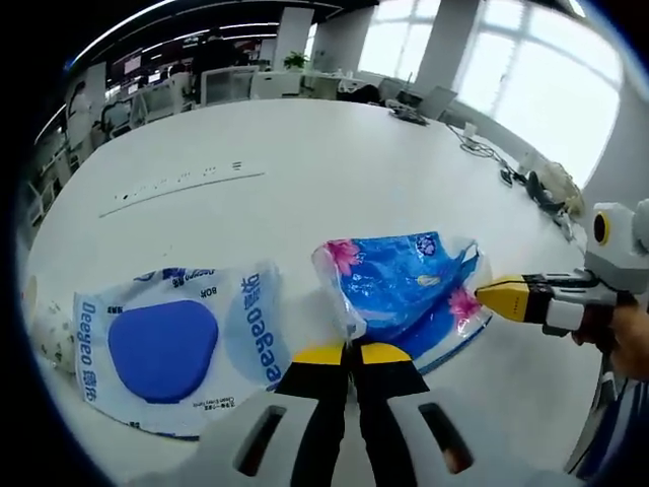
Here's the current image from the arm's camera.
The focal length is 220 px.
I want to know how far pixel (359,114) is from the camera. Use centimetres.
about 59.9 cm
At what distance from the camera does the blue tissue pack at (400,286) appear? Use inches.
about 5.4 in
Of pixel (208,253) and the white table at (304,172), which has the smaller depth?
pixel (208,253)
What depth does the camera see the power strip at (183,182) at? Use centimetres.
about 22.6 cm
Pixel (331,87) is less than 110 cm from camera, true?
no
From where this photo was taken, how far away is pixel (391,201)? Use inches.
about 10.7 in
